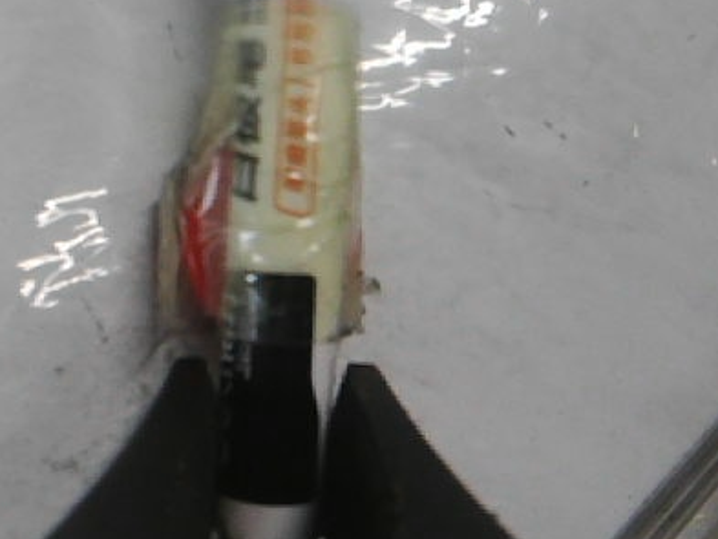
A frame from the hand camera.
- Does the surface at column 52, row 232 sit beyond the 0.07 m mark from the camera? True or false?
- true
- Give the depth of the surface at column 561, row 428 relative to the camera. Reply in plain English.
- The surface at column 561, row 428 sits about 0.17 m away.
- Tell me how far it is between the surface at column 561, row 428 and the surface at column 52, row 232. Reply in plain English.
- 0.10 m or so.
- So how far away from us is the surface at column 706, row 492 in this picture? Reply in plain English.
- Maybe 0.19 m.
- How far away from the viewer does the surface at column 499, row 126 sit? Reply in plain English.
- I'd say 0.17 m.
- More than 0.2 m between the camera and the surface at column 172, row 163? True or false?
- false
